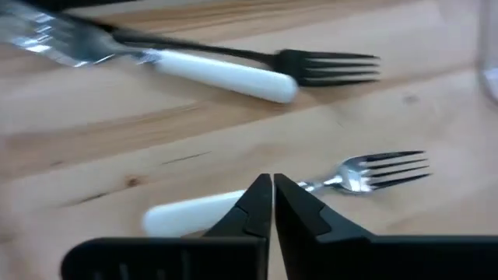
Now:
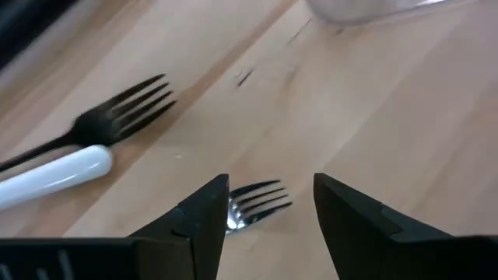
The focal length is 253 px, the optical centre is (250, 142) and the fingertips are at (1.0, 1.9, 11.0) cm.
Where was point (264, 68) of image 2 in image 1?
[429, 100]
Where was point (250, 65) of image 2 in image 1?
[420, 93]
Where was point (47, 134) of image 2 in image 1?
[256, 47]
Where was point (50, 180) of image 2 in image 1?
[241, 79]
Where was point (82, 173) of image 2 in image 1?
[269, 90]
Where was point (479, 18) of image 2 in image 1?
out of view
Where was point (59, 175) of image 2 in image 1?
[250, 80]
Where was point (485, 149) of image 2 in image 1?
out of view
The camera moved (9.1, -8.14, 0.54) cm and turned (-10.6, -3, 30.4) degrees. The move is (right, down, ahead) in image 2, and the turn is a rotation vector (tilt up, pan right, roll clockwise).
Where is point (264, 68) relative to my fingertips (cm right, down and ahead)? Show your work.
Match in image 1: (429, 100)
Lens distortion: small
Without the rotation = (429, 100) rotated by (10.6, 3, -30.4) degrees = (400, -53)
Shift in x = 400 - 264 = 136 px
Pixels from centre = 400 - 250 = 150 px
Depth = (focal length × move right - pixels from centre × move ahead) / shift = (253 × 9.1 - 150 × 0.54) / 136 = (2302.3 - 81) / 136 = 2221.3 / 136 = 16.3 cm
Right of the camera = (x - centre x) × depth / focal length = (264 - 250) × 16.3 / 253 = 0.9 cm
Down from the camera = (y - centre y) × depth / focal length = (68 - 142) × 16.3 / 253 = -4.8 cm
From the fingertips = (right, down, depth) - fingertips = (0.9, -4.8, 16.3) - (1.0, 1.9, 11.0) = (-0.1, -6.7, 5.3) cm
Would the fingertips close on that exact spot? no
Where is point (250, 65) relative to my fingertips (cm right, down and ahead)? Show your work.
Match in image 1: (420, 93)
Lens distortion: small
Without the rotation = (420, 93) rotated by (10.6, 3, -30.4) degrees = (388, -54)
Shift in x = 388 - 250 = 138 px
Pixels from centre = 388 - 250 = 138 px
Depth = (focal length × move right - pixels from centre × move ahead) / shift = (253 × 9.1 - 138 × 0.54) / 138 = (2302.3 - 74.52) / 138 = 2227.78 / 138 = 16.1 cm
Right of the camera = (x - centre x) × depth / focal length = (250 - 250) × 16.1 / 253 = 0.0 cm
Down from the camera = (y - centre y) × depth / focal length = (65 - 142) × 16.1 / 253 = -4.9 cm
From the fingertips = (right, down, depth) - fingertips = (0.0, -4.9, 16.1) - (1.0, 1.9, 11.0) = (-1.0, -6.8, 5.1) cm
Would the fingertips close on that exact spot? no
